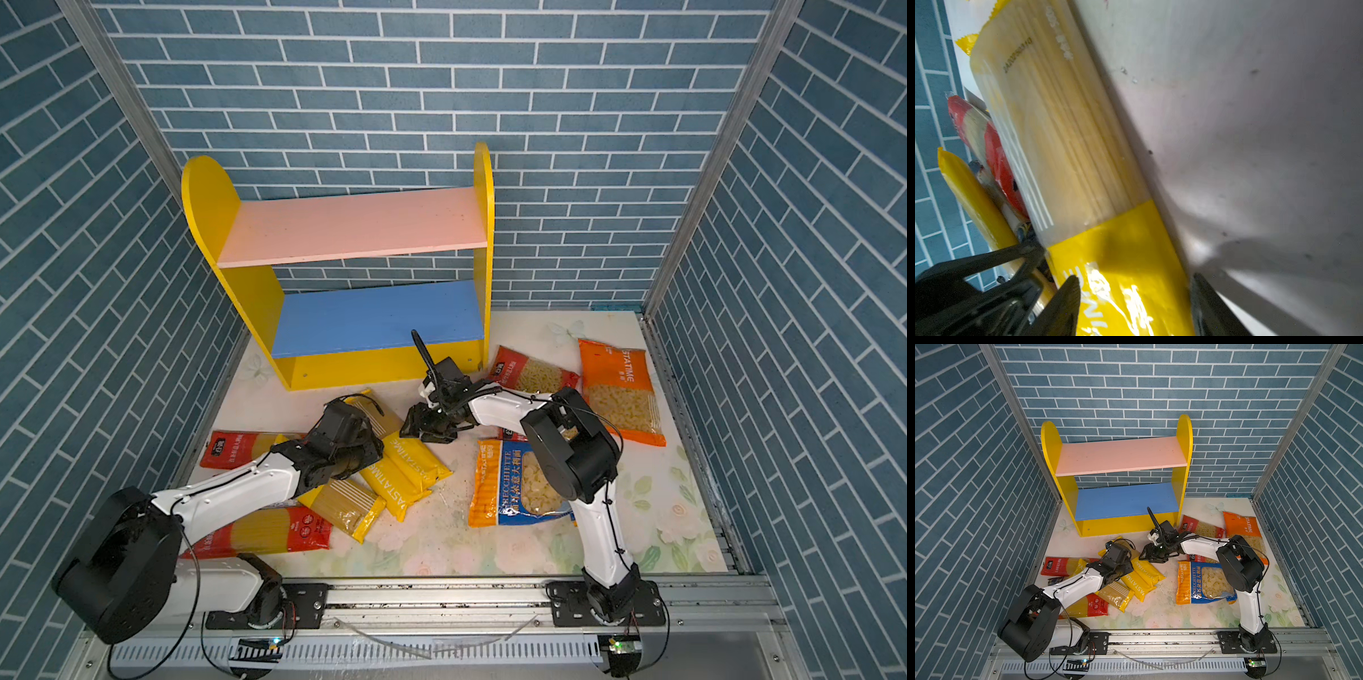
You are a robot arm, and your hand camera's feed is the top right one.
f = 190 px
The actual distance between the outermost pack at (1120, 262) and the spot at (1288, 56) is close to 10.1 centimetres.
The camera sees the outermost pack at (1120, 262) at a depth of 9.4 centimetres.
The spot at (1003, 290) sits 11.5 centimetres from the camera.
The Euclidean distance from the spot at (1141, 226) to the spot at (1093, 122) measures 5.6 centimetres.
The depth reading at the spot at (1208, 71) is 8.0 centimetres.
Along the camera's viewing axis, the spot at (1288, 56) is 6.4 centimetres out.
